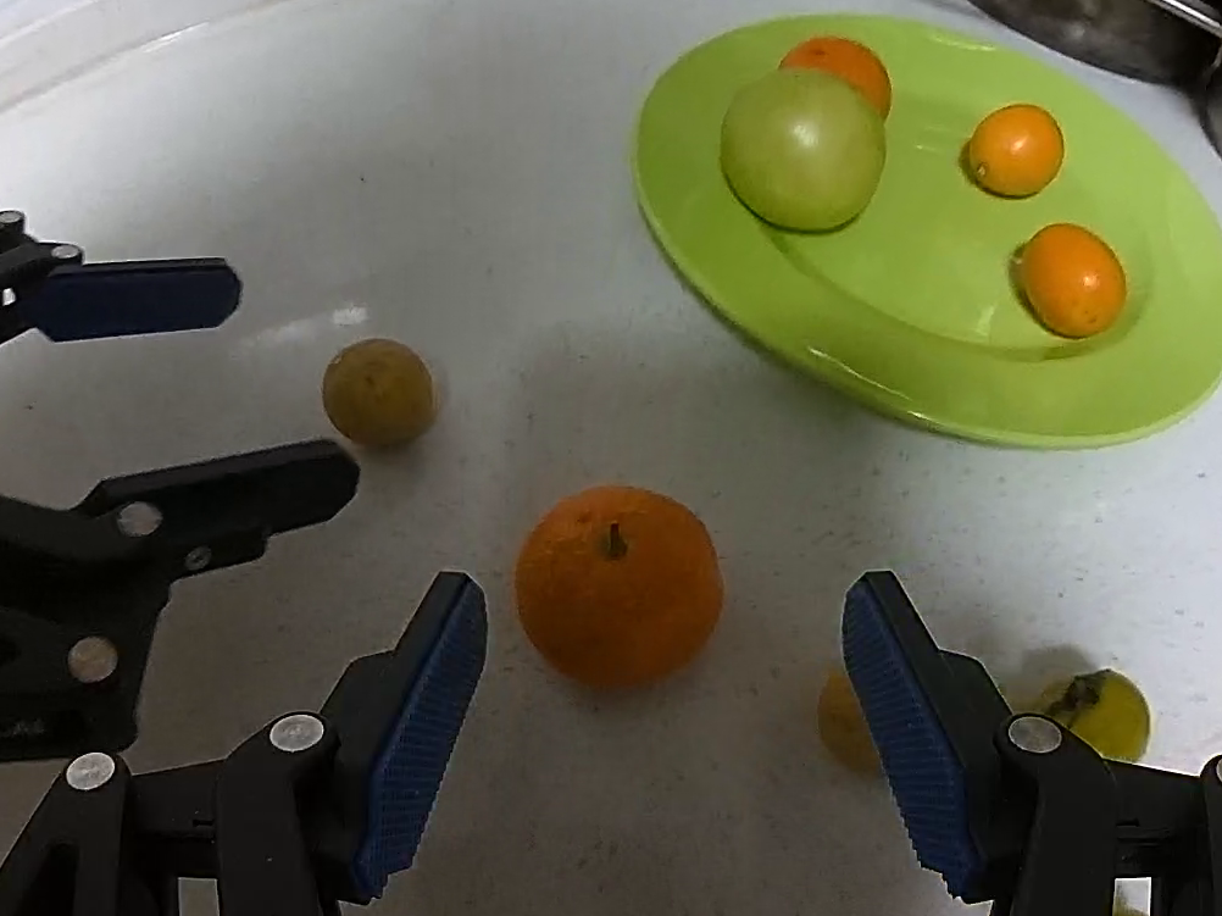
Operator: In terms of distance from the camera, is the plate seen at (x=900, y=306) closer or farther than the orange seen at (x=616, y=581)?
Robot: Farther
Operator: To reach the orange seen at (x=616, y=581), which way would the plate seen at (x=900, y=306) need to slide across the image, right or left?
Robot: Left
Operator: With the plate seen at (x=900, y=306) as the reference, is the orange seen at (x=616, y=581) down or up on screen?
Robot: Down
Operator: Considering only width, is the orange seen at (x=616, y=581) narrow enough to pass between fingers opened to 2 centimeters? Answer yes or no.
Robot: No
